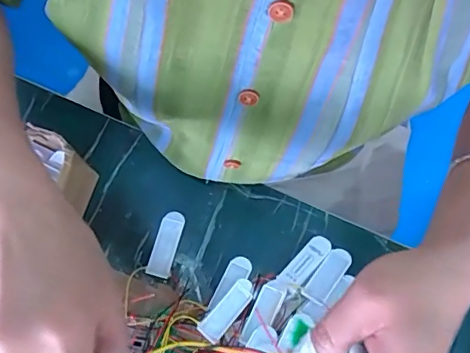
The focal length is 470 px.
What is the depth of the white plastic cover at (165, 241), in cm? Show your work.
Edge pixels: (175, 211), (156, 277)
True size ≈ 6.1 cm
Size in pixels = √((175 - 156)² + (277 - 211)²) = 69 px
Distance = focal length · true size / size in pixels = 470 · 6.1 / 69 = 41.6 cm
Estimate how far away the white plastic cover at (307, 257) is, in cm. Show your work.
Edge pixels: (326, 238), (285, 283)
True size ≈ 5.3 cm
Size in pixels = √((326 - 285)² + (283 - 238)²) = 61 px
Distance = focal length · true size / size in pixels = 470 · 5.3 / 61 = 40.8 cm
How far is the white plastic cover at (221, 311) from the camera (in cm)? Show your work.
Edge pixels: (251, 282), (204, 337)
True size ≈ 6.0 cm
Size in pixels = √((251 - 204)² + (337 - 282)²) = 72 px
Distance = focal length · true size / size in pixels = 470 · 6.0 / 72 = 39.2 cm
